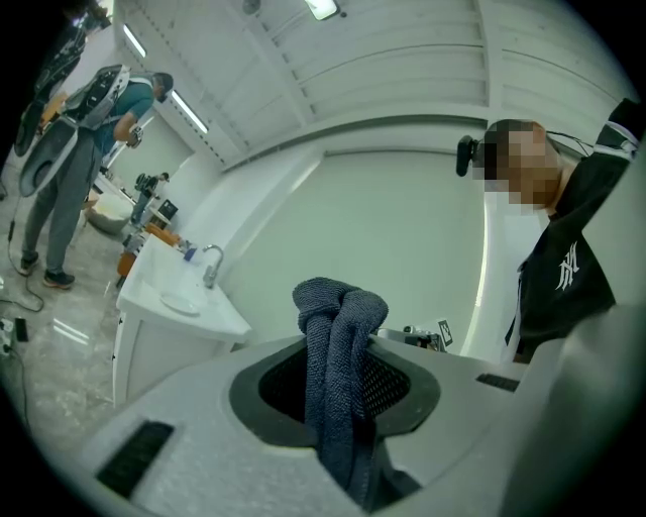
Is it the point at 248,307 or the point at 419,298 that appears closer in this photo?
the point at 419,298

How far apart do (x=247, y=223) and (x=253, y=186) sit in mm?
725

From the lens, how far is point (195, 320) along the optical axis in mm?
450

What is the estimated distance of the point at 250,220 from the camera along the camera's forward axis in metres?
1.277

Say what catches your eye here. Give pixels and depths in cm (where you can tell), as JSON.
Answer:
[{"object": "plate", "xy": [182, 301]}, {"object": "cloth", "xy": [337, 353], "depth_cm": 7.6}]

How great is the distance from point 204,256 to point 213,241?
185mm

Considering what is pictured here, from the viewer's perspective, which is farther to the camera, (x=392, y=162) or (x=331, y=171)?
(x=331, y=171)

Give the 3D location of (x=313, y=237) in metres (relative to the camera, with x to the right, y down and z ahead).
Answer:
(-0.092, -0.142, 1.043)

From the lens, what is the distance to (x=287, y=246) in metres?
1.098

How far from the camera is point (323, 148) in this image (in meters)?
1.704

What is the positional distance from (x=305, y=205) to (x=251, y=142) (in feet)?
8.955

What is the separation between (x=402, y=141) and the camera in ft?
3.991

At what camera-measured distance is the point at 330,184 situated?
133.4 centimetres

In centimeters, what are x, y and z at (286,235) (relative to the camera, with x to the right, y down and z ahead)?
(-31.8, -17.8, 116.9)

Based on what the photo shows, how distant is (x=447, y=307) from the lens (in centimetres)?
52.9

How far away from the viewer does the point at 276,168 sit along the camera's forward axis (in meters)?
1.704

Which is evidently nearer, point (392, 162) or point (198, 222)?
point (392, 162)

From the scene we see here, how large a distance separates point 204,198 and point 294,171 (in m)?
3.494
